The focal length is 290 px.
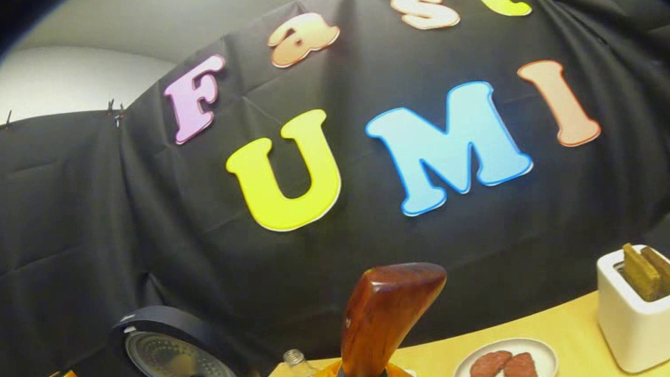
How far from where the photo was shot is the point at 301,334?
791 millimetres

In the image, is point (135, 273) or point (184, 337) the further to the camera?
point (135, 273)

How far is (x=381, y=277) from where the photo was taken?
0.092 metres

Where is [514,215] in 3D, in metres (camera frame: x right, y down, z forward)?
(0.474, 0.062, 0.659)

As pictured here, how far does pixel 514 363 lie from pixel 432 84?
0.818 metres

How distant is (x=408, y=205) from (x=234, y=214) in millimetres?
530

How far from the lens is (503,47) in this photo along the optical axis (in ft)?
2.337

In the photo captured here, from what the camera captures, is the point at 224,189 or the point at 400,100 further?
the point at 224,189

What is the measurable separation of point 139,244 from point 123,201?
0.225 meters

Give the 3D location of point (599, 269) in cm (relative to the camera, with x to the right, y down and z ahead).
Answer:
(46.6, 13.3, 32.7)

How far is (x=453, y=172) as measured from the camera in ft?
2.349

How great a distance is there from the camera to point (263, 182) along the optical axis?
84.0 cm

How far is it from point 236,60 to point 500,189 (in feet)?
3.388

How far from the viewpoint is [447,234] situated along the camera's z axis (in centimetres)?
70.6

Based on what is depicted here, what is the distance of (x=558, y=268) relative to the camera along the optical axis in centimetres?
60.0

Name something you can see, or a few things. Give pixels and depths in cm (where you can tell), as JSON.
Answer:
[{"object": "wooden spoon", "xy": [384, 316], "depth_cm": 8.8}, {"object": "holder", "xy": [642, 316]}, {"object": "white plate", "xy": [504, 370], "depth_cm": 35.8}, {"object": "cooker lid", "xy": [179, 361], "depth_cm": 32.2}, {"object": "glass jar", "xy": [295, 361]}]

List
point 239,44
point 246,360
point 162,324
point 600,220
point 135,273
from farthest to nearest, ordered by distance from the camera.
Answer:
point 239,44 > point 135,273 > point 600,220 > point 246,360 > point 162,324

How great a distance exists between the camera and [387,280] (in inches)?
3.54
